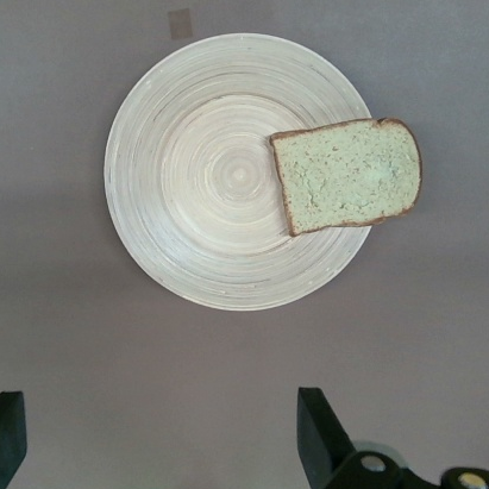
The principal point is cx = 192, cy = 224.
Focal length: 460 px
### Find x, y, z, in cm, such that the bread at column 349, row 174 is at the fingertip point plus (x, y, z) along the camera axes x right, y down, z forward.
(17.2, -11.4, 31.3)

